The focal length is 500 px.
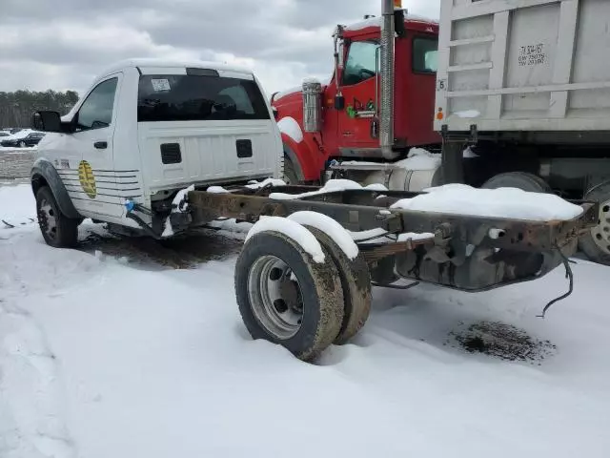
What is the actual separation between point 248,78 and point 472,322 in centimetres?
383

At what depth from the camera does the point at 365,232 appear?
3.38 metres

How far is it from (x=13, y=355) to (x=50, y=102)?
75151 millimetres

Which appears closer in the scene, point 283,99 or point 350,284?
point 350,284

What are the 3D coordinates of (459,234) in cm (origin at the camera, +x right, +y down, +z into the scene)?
(89, 3, 288)

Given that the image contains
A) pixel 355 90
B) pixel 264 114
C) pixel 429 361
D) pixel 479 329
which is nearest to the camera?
pixel 429 361

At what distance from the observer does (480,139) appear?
5895 millimetres

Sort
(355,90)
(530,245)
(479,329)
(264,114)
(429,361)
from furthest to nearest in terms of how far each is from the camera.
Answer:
(355,90) → (264,114) → (479,329) → (429,361) → (530,245)

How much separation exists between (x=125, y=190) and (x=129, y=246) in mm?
1589

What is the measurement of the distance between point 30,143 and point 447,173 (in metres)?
42.1

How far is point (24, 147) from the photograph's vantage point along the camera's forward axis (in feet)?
130

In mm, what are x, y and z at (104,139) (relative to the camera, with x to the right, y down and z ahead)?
(-2038, -905, 5109)

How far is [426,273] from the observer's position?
10.5 ft

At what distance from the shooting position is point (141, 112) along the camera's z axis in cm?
494

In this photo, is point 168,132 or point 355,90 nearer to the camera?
point 168,132

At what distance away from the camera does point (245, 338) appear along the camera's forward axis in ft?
11.1

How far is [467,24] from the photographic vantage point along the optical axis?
5.70 meters

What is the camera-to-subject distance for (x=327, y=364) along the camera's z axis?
2988 mm

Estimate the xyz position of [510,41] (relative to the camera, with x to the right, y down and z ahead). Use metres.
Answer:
(2.19, -1.99, 5.35)

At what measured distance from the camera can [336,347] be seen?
3.10m

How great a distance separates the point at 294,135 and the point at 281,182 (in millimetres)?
3288

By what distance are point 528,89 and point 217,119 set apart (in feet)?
10.9

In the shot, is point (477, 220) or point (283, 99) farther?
point (283, 99)
